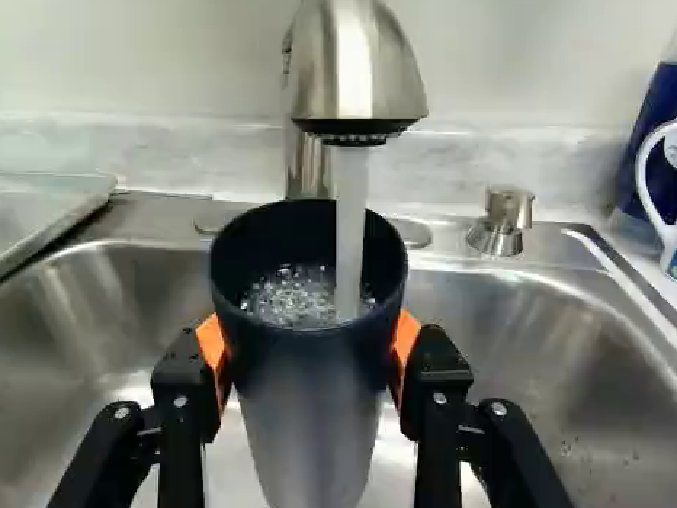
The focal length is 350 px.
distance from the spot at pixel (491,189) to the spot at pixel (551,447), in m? 0.252 metres.
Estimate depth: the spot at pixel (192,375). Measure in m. 0.119 metres.
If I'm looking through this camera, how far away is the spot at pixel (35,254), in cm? 31.6 centimetres.
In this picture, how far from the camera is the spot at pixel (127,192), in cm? 43.9 centimetres.
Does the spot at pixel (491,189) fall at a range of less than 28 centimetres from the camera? No.
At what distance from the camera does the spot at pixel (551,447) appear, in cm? 34.4 centimetres.
